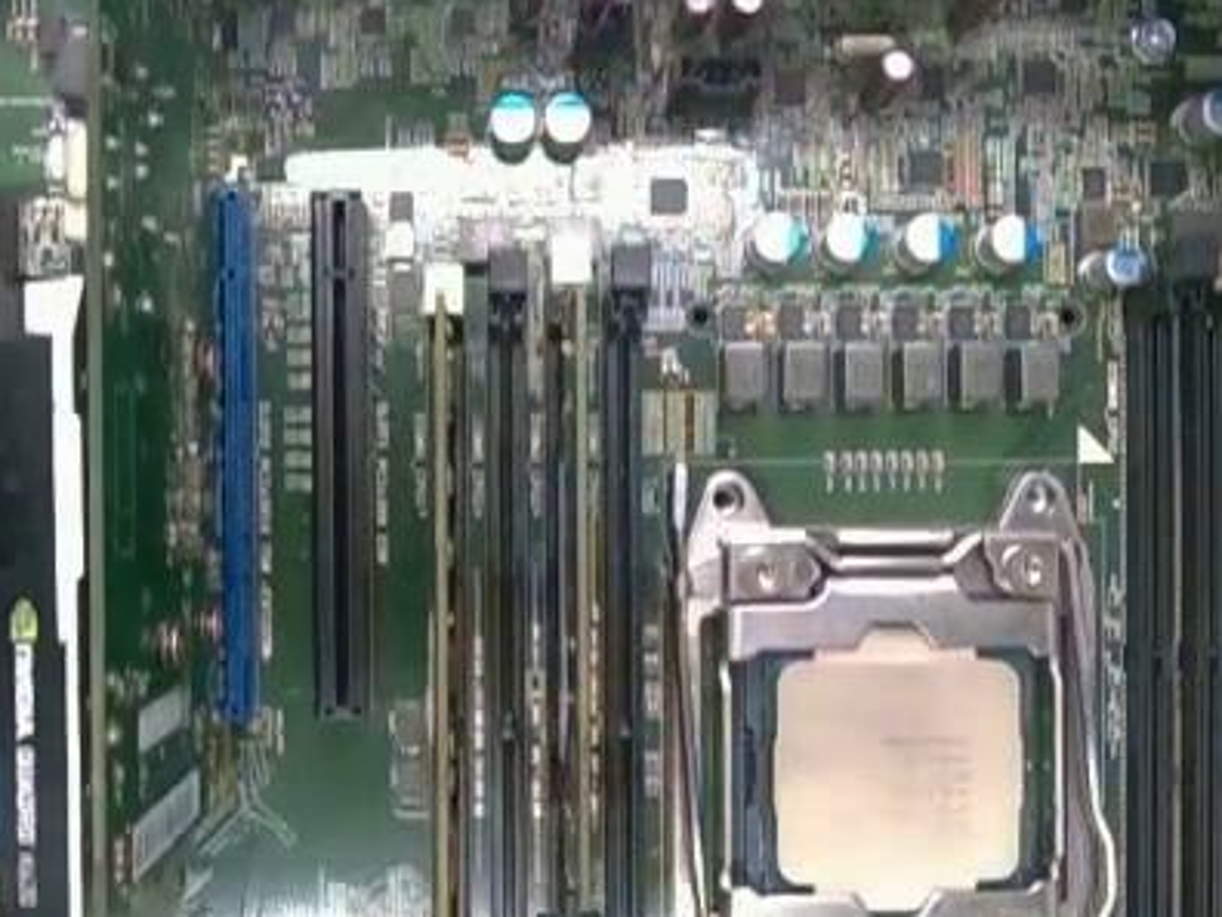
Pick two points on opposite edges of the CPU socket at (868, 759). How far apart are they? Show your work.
Actual size ≈ 7.5 cm
Opposite edges: (677, 759), (1103, 759)
Size in pixels = 1103 - 677 = 426 px
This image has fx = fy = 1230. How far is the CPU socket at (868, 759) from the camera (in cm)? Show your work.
Depth = focal length × actual size / size in pixels = 1230 × 7.5 / 426 = 21.7 cm
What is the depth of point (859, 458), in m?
0.218
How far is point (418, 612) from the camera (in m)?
0.216
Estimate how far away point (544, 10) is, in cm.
21.5
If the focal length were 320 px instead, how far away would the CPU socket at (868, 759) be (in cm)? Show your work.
Depth = focal length × actual size / size in pixels = 320 × 7.5 / 426 = 5.6 cm
